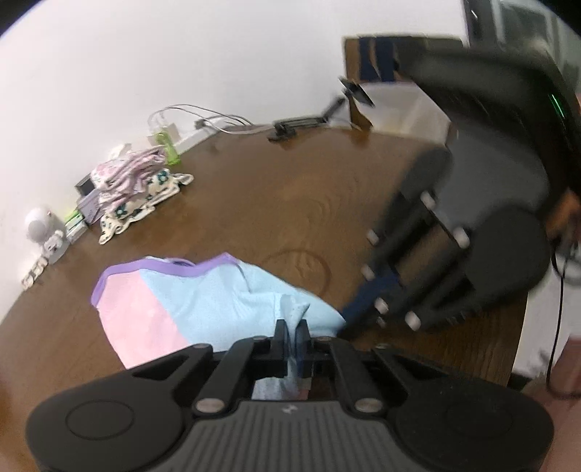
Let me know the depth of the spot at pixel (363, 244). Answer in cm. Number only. 25.3
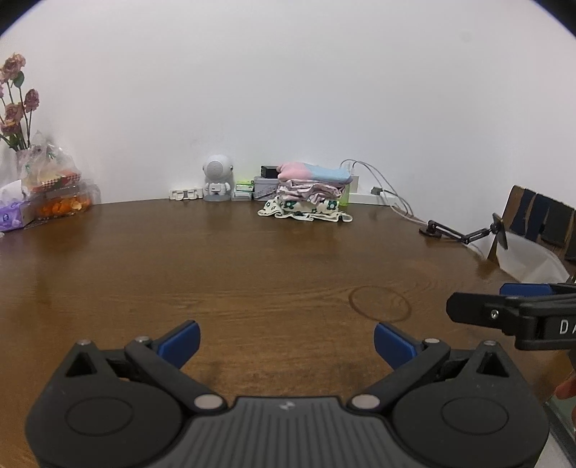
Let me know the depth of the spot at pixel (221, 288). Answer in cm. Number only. 31.8
